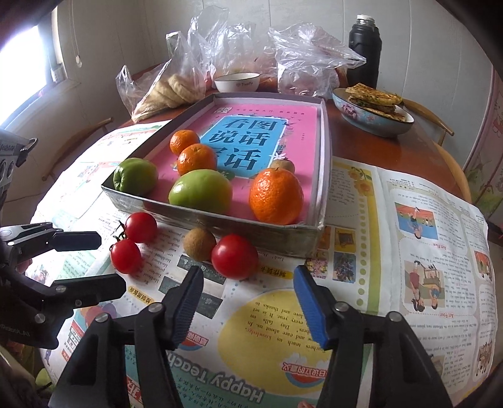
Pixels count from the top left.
Give an estimate of the distance between the white bowl located at column 237, row 82 and the single tomato located at column 234, row 256. Roughly is fine.
Approximately 41 centimeters.
Any idea how wide the single tomato is? Roughly is fine.
I'd say 3 centimeters.
distance camera the single tomato
Roughly is fine.
The camera is 12 centimeters from the single tomato.
Tell me the distance from the viewpoint to the brown fruit. Roughly is fine.
Close to 13 centimeters.
From the camera, how far is the white bowl? Roughly is fine.
Approximately 36 centimeters.
